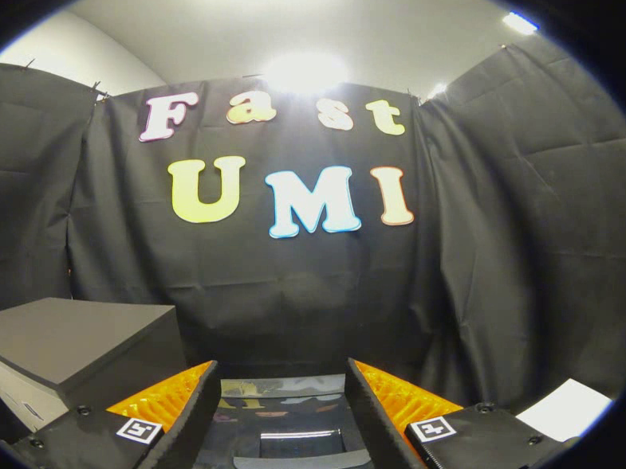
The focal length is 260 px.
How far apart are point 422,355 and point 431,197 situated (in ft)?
2.700

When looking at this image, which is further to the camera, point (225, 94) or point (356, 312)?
point (225, 94)

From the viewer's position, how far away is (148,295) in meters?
0.863

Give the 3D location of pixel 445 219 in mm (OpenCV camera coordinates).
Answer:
(556, -86, 1001)

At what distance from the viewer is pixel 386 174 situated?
109.9cm

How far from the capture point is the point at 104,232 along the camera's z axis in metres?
0.812

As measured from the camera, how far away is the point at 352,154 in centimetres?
109.5

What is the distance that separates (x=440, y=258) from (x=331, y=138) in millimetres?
738

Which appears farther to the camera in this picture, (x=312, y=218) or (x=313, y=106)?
(x=313, y=106)

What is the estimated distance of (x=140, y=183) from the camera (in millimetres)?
905

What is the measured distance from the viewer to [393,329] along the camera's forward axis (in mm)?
1012

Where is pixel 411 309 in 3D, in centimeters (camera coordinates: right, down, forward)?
(44.0, 36.1, 104.2)

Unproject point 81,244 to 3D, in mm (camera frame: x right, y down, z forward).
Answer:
(-930, 9, 754)

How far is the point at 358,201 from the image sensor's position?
104.7cm

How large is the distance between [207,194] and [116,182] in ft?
1.437

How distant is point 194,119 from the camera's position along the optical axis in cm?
103.6

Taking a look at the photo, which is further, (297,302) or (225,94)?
(225,94)

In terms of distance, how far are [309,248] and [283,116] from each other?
0.699 meters

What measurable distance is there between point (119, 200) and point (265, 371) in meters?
1.027

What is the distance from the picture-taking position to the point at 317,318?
94.0 centimetres

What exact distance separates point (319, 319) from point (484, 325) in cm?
63.8
